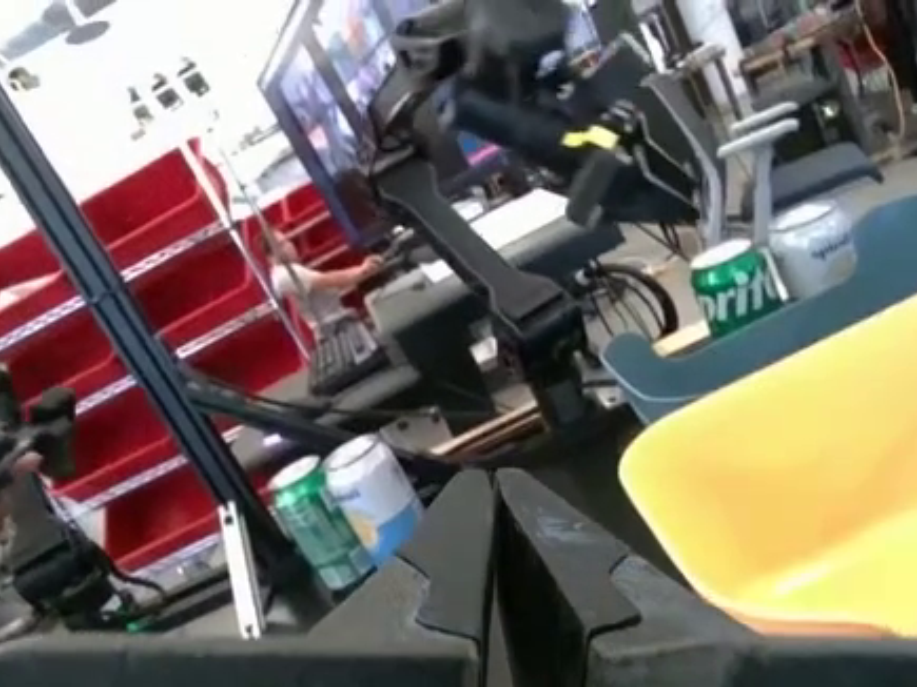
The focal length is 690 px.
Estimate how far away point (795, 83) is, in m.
4.242
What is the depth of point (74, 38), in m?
3.101
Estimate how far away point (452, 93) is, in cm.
53.8
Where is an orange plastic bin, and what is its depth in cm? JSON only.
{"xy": [873, 470], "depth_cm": 38.2}
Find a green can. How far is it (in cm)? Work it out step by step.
Location: (313, 519)
Edge pixels: (294, 538), (342, 513)
Apparent span = √((342 - 294)² + (538 - 513)²) = 54 px
True span ≈ 5.2 cm
Distance = focal length · true span / apparent span = 690 · 5.2 / 54 = 66.4 cm
